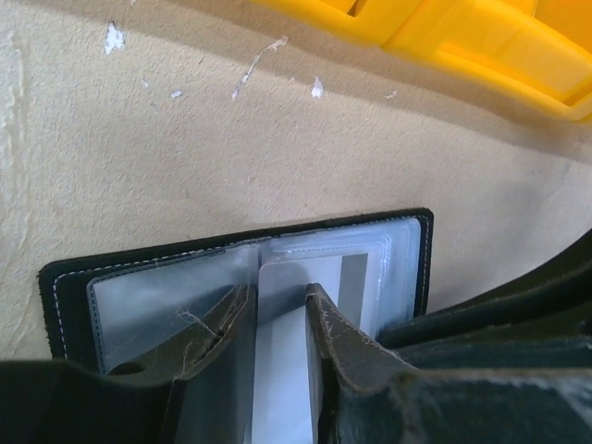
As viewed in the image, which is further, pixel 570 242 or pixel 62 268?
pixel 570 242

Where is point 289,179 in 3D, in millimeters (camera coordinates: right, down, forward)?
(-2, -16, 155)

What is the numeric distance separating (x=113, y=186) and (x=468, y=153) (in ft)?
0.540

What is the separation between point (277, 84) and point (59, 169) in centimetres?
7.7

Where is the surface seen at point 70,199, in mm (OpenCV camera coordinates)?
(-68, -7, 121)

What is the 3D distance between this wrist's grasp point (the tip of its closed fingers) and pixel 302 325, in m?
0.020

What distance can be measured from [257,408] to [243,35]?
13.8 cm

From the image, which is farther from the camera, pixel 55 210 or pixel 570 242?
pixel 570 242

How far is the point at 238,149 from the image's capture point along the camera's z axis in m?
0.143

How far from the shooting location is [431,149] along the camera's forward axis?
18.7cm

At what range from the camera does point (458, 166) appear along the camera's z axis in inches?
7.79

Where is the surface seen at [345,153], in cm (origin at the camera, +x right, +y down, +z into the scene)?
(2.0, -2.8, 16.4)

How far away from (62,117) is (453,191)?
171 mm

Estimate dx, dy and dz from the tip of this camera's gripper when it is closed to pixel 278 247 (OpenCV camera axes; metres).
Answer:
(-0.001, -0.017, 0.006)

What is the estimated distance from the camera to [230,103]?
138 mm

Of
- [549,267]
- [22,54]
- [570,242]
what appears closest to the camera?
[22,54]

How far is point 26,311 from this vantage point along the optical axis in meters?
0.121

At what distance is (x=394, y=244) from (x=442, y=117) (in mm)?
65

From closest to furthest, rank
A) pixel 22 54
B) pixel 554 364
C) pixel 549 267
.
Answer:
pixel 22 54 < pixel 554 364 < pixel 549 267

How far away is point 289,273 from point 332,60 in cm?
8.4

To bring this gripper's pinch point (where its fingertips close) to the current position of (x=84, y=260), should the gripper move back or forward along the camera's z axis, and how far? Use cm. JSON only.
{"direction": "back", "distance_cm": 2.3}

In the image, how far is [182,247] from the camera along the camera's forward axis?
139 mm

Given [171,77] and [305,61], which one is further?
[305,61]

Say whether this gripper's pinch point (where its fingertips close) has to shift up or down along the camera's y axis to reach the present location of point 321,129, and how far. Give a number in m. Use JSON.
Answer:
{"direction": "up", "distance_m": 0.063}

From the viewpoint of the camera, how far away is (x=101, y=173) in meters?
0.123

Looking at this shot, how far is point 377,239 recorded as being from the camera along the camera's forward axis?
176 mm

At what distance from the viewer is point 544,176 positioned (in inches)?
9.29
